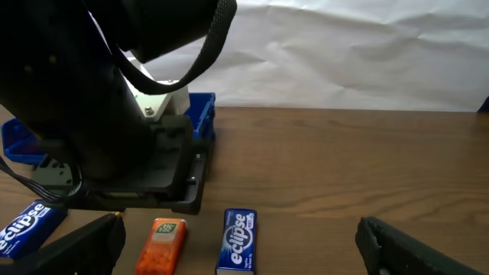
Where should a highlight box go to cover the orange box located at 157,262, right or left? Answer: left
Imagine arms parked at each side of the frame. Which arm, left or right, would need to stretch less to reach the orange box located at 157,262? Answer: left
